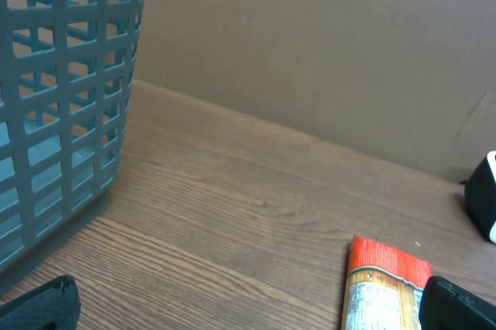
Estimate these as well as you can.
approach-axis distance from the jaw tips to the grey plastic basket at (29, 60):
11 cm
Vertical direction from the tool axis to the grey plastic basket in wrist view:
up
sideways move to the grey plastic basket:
11 cm to the left
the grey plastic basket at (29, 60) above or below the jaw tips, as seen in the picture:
above
